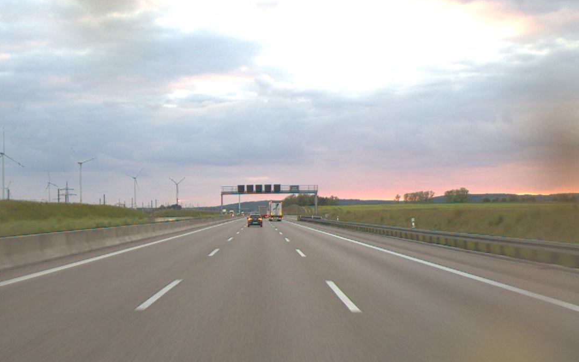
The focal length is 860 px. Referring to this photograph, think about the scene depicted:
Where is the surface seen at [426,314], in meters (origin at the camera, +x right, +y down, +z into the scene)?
(2.09, 1.95, 13.19)

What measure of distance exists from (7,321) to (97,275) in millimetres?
8844

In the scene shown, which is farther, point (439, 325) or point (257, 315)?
point (257, 315)

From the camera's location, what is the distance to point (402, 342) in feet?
33.4

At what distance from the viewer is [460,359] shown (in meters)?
9.01

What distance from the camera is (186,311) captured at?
521 inches

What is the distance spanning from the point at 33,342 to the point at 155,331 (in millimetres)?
1662

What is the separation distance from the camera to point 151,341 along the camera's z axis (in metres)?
10.2

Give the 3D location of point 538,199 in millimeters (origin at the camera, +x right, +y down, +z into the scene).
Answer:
(12179, 871, 42226)

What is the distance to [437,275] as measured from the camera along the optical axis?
70.8ft

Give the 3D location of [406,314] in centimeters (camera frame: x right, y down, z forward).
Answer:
(180, 194, 1315)

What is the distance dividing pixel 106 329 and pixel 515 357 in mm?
5236

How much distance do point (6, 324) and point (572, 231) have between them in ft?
73.1

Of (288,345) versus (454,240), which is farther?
(454,240)

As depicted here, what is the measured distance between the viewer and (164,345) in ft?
32.6

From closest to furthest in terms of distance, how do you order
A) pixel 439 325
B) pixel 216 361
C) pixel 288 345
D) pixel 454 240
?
pixel 216 361 → pixel 288 345 → pixel 439 325 → pixel 454 240

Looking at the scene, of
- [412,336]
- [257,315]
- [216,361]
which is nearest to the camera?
[216,361]

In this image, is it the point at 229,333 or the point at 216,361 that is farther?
the point at 229,333

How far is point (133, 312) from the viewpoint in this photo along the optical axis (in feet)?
43.1

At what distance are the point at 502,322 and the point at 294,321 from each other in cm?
299

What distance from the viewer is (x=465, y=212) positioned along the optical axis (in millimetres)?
53350

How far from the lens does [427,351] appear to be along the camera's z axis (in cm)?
957

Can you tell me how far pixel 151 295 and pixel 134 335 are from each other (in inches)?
206
